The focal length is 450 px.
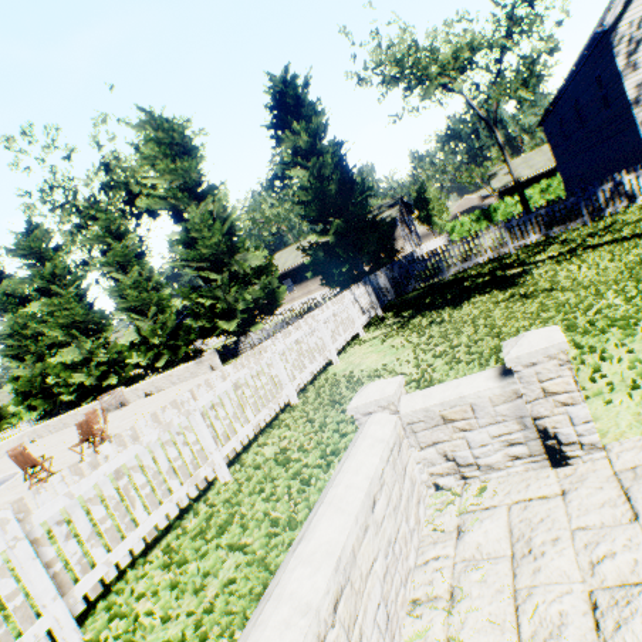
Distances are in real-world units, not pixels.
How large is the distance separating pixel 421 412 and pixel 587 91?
72.8 feet

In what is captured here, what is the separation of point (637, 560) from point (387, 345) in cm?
858

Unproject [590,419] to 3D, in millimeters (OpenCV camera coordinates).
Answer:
(1990, 730, 3236)

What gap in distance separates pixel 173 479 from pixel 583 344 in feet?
17.9

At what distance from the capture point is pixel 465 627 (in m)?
2.44

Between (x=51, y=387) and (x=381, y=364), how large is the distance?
95.1ft

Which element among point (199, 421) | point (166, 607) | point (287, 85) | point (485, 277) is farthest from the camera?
point (287, 85)

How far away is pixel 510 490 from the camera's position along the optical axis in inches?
134

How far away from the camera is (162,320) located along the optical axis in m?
26.9

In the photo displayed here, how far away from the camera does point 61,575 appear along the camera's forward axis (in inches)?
171

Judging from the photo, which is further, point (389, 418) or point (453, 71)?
point (453, 71)

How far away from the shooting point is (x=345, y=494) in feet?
8.93

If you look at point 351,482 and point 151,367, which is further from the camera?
point 151,367

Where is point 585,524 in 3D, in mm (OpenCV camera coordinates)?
(1666, 1281, 2739)

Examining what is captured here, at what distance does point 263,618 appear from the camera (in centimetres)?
193

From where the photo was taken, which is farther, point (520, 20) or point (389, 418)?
point (520, 20)

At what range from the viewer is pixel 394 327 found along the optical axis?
12937 millimetres

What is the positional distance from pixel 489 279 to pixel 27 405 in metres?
30.1

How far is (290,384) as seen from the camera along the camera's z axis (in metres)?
8.99

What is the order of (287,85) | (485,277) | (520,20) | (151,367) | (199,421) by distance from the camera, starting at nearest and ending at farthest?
(199,421)
(485,277)
(287,85)
(151,367)
(520,20)

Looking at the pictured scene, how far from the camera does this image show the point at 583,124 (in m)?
22.8

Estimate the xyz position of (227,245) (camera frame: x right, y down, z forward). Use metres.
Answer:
(-5.23, -4.30, 26.32)

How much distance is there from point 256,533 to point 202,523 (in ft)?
3.46
